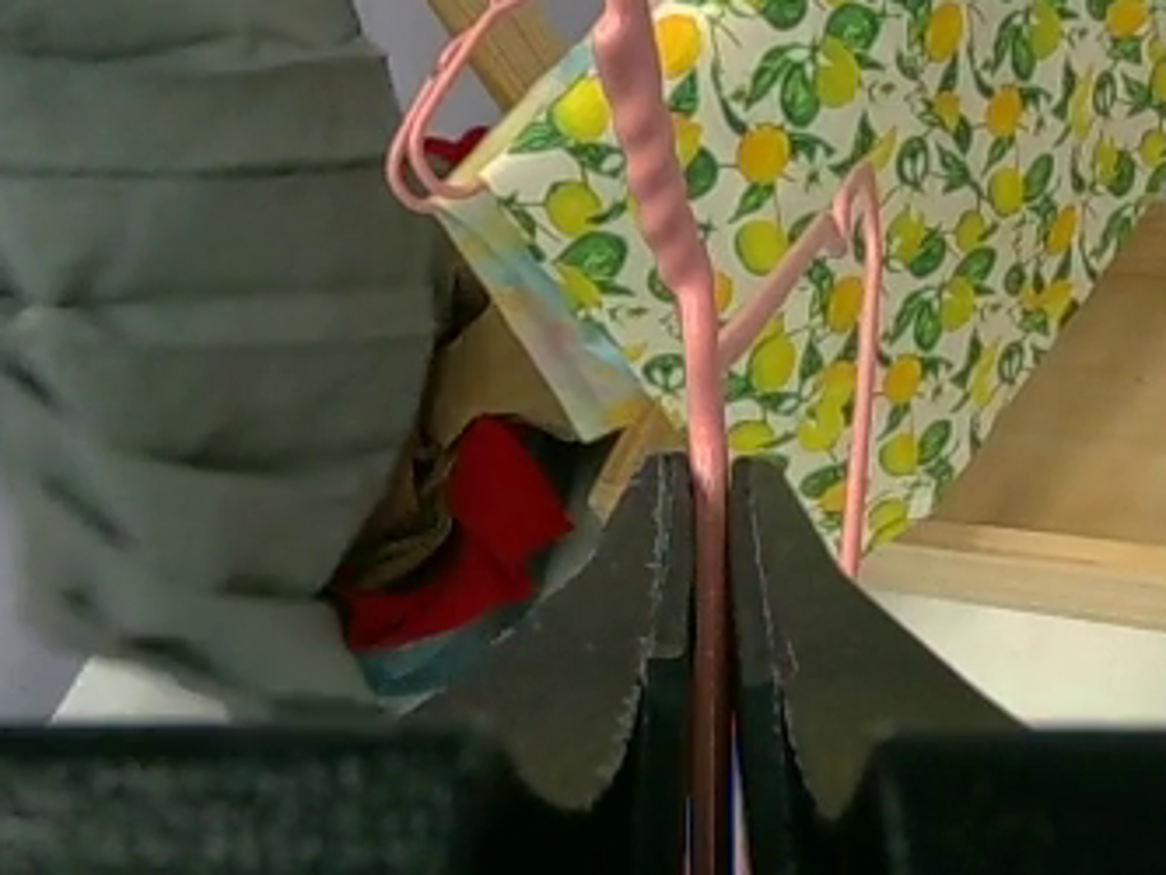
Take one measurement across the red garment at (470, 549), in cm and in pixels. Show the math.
Physical span ≈ 11.9 cm
Endpoints: (400, 646), (535, 463)
Span in pixels = √((535 − 400)² + (646 − 463)²) = 227 px
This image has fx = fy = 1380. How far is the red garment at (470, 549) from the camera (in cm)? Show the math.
Distance from the camera = focal length × physical span ÷ span in pixels = 1380 × 11.9 ÷ 227 = 72.3 cm
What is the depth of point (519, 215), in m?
0.438
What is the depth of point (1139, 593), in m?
0.625
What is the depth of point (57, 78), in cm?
53.9
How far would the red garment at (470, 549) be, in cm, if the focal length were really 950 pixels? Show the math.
Distance from the camera = focal length × physical span ÷ span in pixels = 950 × 11.9 ÷ 227 = 49.8 cm
